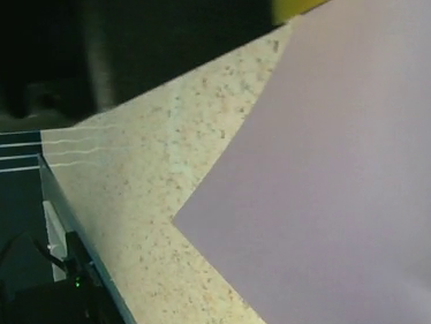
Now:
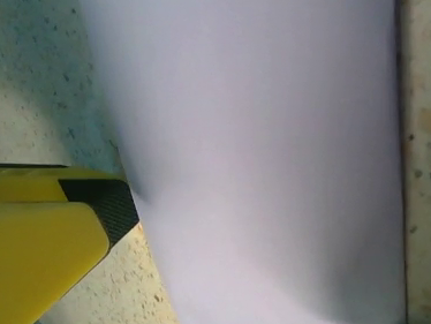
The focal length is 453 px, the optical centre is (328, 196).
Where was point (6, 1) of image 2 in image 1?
out of view
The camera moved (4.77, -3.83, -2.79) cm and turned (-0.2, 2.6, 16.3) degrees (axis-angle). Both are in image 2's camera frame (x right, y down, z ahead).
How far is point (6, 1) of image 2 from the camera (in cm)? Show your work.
Match in image 1: out of view, so can't triangulate
Depth ≈ 17.4 cm
